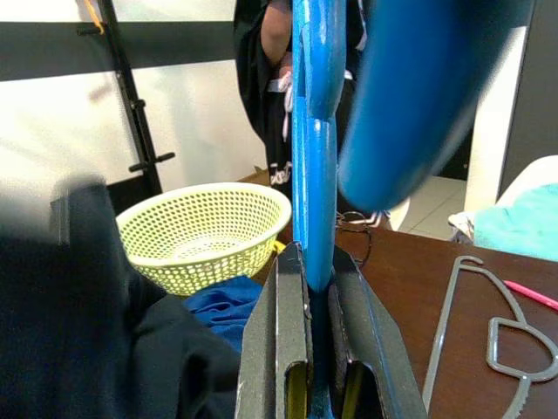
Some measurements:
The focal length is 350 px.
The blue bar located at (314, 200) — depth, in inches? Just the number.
2.9
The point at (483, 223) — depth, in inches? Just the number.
27.4
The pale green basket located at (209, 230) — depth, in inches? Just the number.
28.0
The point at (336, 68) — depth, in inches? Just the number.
2.6
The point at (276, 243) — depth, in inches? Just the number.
25.3
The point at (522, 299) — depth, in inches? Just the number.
16.5
